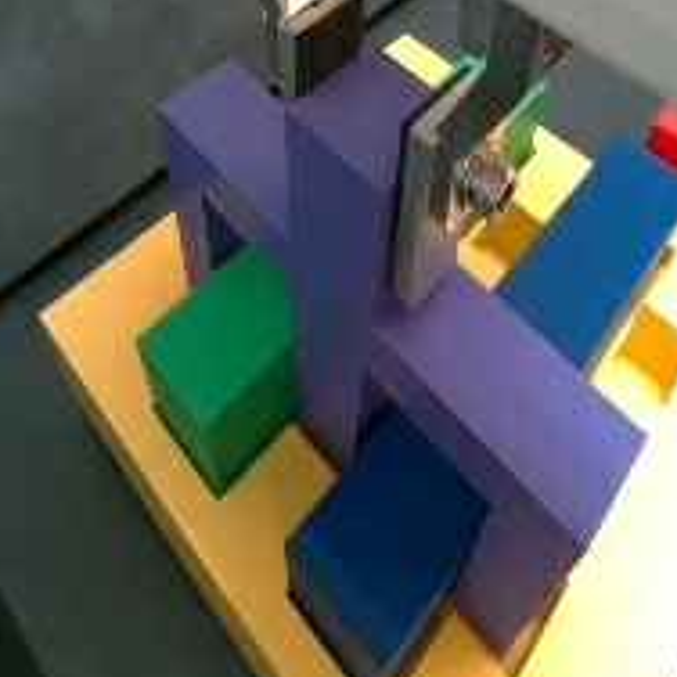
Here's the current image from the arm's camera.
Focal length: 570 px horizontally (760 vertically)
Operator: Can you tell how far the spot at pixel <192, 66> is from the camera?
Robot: Roughly 0.346 m
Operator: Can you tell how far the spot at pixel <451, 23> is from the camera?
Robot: Roughly 0.441 m
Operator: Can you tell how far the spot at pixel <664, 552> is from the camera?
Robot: Roughly 0.186 m
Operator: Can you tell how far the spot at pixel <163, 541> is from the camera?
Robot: Roughly 0.237 m
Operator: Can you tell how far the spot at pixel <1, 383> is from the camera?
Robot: Roughly 0.272 m
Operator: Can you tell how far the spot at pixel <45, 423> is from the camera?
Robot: Roughly 0.263 m
